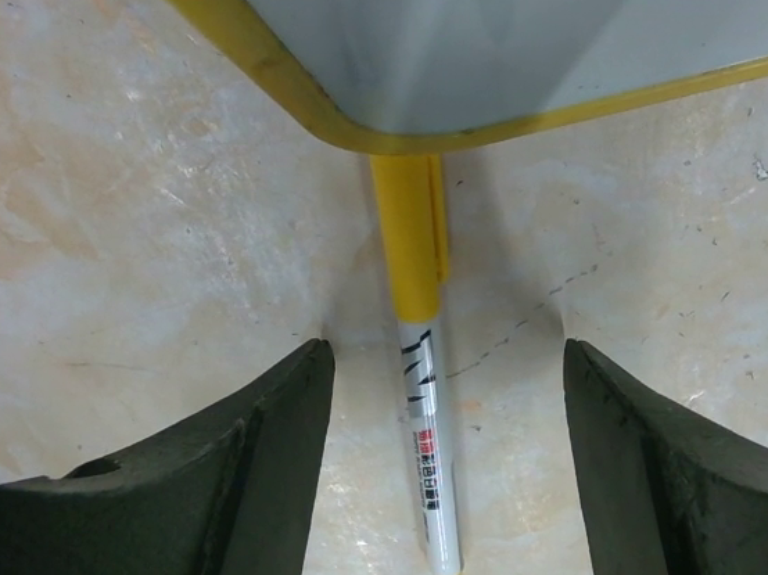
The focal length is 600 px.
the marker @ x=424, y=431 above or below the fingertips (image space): below
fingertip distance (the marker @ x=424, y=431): 2 centimetres
